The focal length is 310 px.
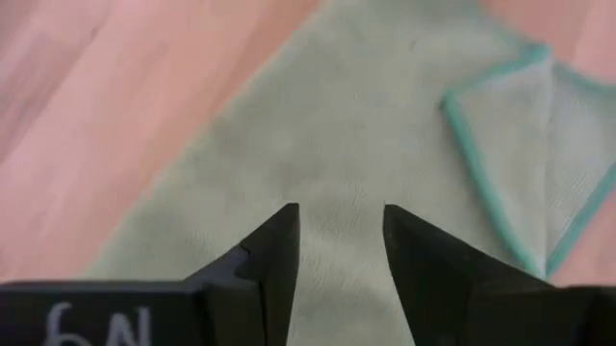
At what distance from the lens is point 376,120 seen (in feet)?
0.61

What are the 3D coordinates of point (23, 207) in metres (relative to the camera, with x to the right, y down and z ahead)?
(-0.164, 0.021, 0.178)

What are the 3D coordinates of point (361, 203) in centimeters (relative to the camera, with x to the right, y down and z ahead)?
(3.0, 1.8, 17.5)

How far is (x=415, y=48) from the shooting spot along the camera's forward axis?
0.637ft

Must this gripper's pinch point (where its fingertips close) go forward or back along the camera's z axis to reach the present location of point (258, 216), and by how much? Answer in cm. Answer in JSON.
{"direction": "forward", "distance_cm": 6.5}

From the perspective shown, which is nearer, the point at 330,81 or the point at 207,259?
the point at 207,259

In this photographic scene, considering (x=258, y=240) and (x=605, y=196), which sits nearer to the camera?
(x=258, y=240)

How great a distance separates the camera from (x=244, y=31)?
19.9cm

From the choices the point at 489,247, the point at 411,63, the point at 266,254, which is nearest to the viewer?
the point at 266,254

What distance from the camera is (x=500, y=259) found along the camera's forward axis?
16.7 cm

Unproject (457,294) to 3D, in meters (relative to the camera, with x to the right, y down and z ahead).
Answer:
(0.030, 0.024, 0.061)

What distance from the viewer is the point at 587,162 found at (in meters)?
0.18

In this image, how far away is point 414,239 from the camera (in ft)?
0.27

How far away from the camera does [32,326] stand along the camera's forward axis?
34 millimetres

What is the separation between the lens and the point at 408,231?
88 mm

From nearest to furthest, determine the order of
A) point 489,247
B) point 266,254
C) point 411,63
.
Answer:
point 266,254 < point 489,247 < point 411,63

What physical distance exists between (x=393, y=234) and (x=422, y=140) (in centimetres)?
10.7

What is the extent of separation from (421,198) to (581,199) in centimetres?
9.0

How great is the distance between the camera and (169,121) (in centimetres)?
18.7

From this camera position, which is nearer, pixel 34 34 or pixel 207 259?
pixel 207 259

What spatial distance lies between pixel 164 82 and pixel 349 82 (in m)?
0.12

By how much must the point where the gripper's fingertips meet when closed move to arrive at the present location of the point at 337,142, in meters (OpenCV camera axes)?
(0.007, -0.035, 0.073)

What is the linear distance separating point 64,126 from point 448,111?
232 mm

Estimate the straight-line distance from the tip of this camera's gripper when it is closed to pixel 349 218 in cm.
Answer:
6.6

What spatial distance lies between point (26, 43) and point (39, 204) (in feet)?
0.35

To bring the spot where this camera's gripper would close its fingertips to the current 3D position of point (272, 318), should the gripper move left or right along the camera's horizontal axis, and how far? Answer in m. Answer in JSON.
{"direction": "left", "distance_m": 0.019}

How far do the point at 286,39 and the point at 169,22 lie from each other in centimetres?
7.8
